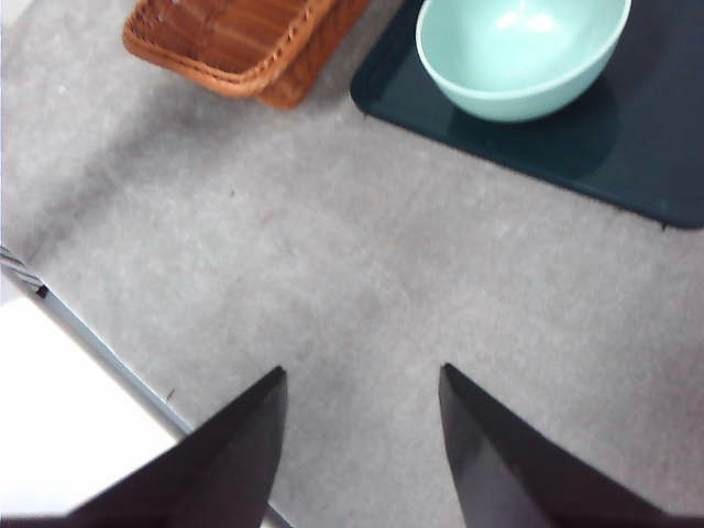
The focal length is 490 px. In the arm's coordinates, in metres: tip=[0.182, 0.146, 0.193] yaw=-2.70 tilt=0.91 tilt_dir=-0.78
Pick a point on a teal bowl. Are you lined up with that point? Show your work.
Teal bowl: at (509, 59)
Where the gripper would land if lowered straight down: (486, 452)
Error right in the picture: about 0.045 m
Error up in the picture: about 0.253 m
Picture right, in the arm's axes = (cos(yaw), sin(yaw)) = (cos(-2.70), sin(-2.70)) = (-0.904, -0.427)
Picture up, in the arm's axes = (-sin(yaw), cos(yaw)) = (0.427, -0.904)
Move = error right * picture right + error up * picture up = 0.045 * (-0.904, -0.427) + 0.253 * (0.427, -0.904) = (0.067, -0.248) m
New position = tip + move = (0.182, 0.146) + (0.067, -0.248) = (0.249, -0.102) m
Length of the move = sqrt(0.067^2 + (-0.248)^2) = 0.257 m
Lined up (within 0.02 m)? 0.257 >= 0.02, so no
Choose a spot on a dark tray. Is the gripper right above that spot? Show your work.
Dark tray: at (624, 145)
Where the gripper would land if lowered straight down: (486, 452)
Error right in the picture: about 0.099 m
Error up in the picture: about 0.168 m
Picture right, in the arm's axes = (cos(yaw), sin(yaw)) = (cos(-2.70), sin(-2.70)) = (-0.904, -0.427)
Picture up, in the arm's axes = (-sin(yaw), cos(yaw)) = (0.427, -0.904)
Move = error right * picture right + error up * picture up = 0.099 * (-0.904, -0.427) + 0.168 * (0.427, -0.904) = (-0.018, -0.194) m
New position = tip + move = (0.182, 0.146) + (-0.018, -0.194) = (0.164, -0.048) m
Length of the move = sqrt((-0.018)^2 + (-0.194)^2) = 0.195 m
Lined up (within 0.02 m)? 0.195 >= 0.02, so no
